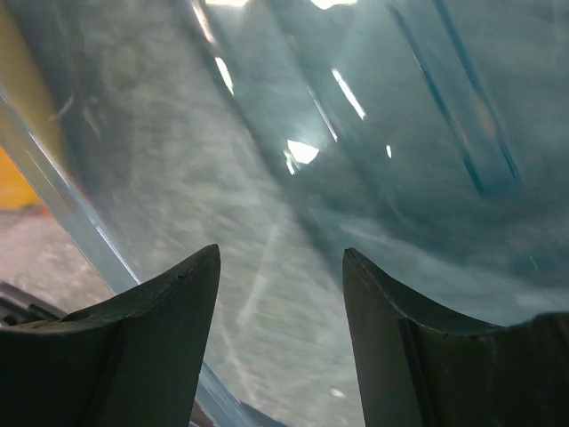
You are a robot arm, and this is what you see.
Comparing how far the surface at (395, 406) and the surface at (308, 413) are from the camera, the farther is the surface at (308, 413).
The distance of the surface at (447, 57) from the surface at (308, 413) is about 25.3 centimetres.
The surface at (161, 172) is at a depth of 21.6 centimetres.
The depth of the surface at (447, 57) is 11.9 centimetres.
Of the surface at (196, 166) and the surface at (501, 213), the lower depth value goes to the surface at (501, 213).
